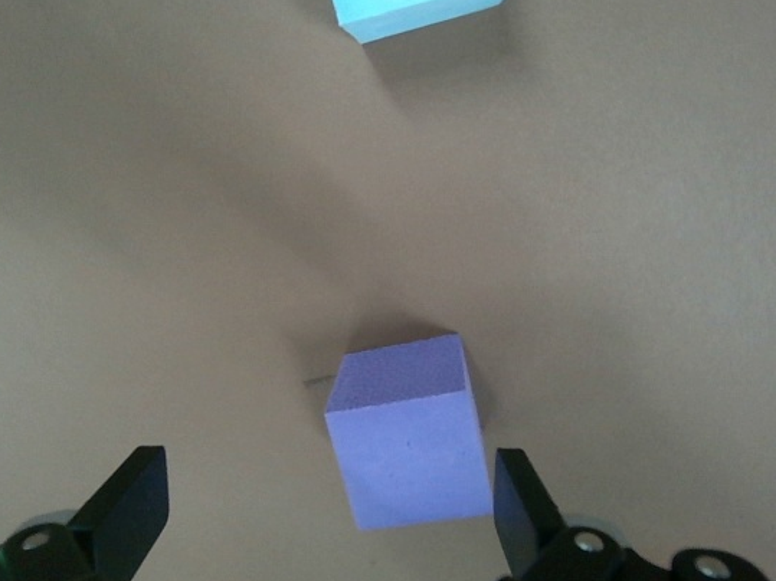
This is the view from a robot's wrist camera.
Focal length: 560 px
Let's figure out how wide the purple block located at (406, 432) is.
5.9 cm

